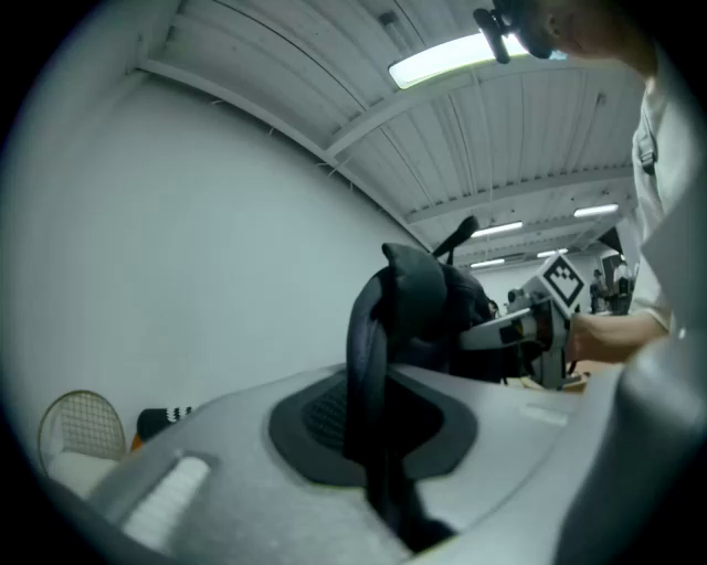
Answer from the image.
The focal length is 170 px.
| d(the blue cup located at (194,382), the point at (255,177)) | not found |
